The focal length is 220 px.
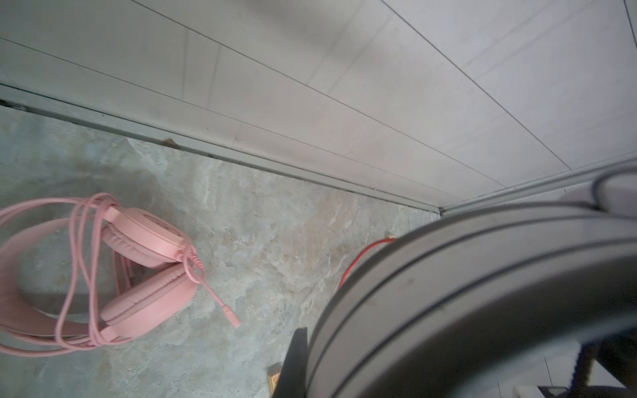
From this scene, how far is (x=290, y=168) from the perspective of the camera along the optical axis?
0.526 meters

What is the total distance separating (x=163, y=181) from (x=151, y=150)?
5.3 centimetres

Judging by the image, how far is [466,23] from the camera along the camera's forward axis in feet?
0.840

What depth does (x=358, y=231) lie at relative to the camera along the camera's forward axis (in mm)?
585

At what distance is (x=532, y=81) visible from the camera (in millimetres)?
329

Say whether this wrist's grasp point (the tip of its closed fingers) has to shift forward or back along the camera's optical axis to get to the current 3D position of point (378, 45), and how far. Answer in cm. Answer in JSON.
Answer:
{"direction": "forward", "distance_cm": 18.5}

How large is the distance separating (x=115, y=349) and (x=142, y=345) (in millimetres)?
30

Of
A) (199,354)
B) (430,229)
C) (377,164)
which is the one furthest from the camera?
(377,164)

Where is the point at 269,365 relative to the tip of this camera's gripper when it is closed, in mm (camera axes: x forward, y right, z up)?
(302, -67, -205)

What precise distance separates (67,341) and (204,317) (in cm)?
15.7

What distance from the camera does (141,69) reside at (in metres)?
0.305

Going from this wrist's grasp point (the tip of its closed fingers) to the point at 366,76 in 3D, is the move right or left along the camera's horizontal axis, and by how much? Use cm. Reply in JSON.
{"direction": "right", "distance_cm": 8.5}

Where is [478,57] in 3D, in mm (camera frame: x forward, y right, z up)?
(294, 227, 191)

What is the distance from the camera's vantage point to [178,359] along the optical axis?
334 mm

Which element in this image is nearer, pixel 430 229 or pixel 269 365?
pixel 430 229

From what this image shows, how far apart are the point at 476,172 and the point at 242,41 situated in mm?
639

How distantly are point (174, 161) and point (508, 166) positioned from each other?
775 millimetres

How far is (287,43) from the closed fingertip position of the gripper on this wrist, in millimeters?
308

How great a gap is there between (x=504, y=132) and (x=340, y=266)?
42.3cm

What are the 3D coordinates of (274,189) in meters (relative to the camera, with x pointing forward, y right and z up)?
(0.486, -0.072, 0.045)

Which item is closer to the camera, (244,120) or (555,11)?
(555,11)

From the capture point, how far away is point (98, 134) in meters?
0.349

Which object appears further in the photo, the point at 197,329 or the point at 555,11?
the point at 197,329

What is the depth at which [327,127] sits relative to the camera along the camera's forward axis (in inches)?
16.77

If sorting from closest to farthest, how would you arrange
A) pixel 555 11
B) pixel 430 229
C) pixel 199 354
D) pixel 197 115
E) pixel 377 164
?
pixel 430 229 → pixel 555 11 → pixel 199 354 → pixel 197 115 → pixel 377 164

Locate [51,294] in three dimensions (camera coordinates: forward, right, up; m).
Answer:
(0.284, -0.328, -0.098)

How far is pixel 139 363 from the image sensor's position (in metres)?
0.310
